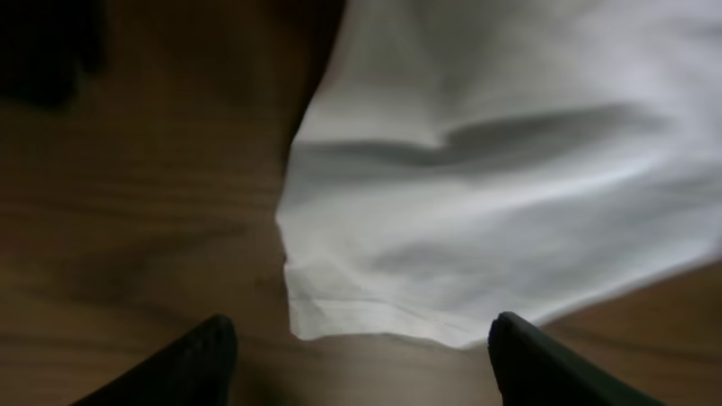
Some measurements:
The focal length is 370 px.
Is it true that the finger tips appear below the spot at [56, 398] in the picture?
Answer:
no
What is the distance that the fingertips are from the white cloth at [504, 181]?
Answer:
9.0cm
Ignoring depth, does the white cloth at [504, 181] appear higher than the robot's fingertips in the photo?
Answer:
yes
